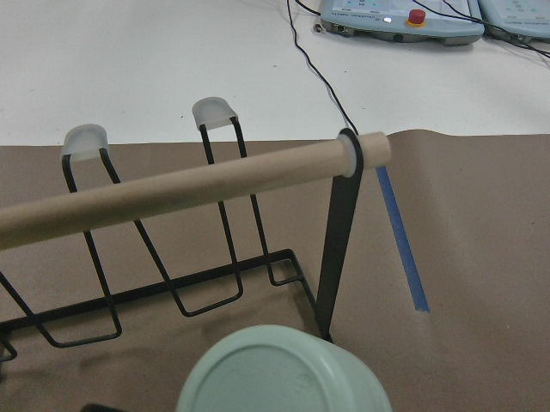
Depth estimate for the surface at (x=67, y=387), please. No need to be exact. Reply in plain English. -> 26 centimetres from the camera.
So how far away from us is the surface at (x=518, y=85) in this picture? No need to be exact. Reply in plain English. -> Around 67 centimetres.
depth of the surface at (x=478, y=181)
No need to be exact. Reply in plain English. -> 39 centimetres.
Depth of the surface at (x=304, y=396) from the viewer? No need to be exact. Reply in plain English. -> It's roughly 12 centimetres from the lens.
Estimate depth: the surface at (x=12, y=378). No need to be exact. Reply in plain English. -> Roughly 27 centimetres from the viewpoint.
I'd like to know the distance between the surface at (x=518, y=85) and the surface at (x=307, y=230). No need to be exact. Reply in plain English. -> Just about 55 centimetres.
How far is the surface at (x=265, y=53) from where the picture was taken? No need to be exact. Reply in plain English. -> It's 73 centimetres away.
